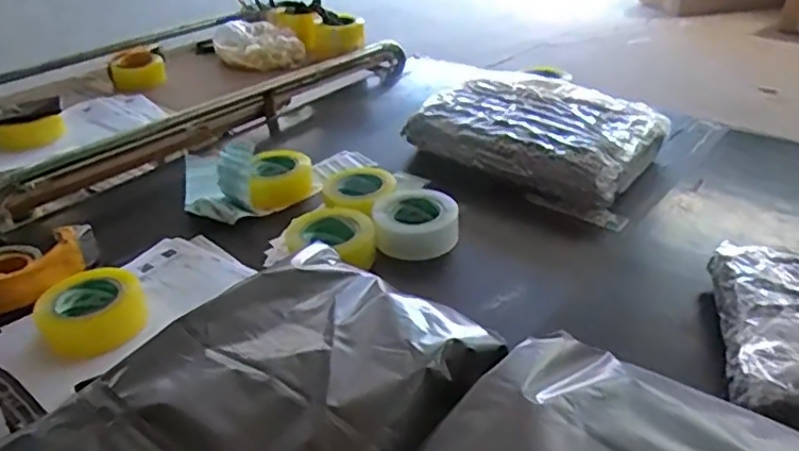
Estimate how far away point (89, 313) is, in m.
0.82
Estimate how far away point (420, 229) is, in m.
0.93
